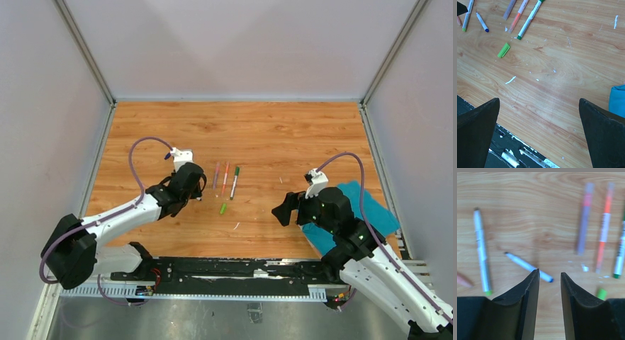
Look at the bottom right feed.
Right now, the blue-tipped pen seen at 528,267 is 71mm from the gripper tips.
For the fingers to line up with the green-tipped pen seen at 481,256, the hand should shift 102mm left.
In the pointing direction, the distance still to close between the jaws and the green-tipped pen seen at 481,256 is 47mm.
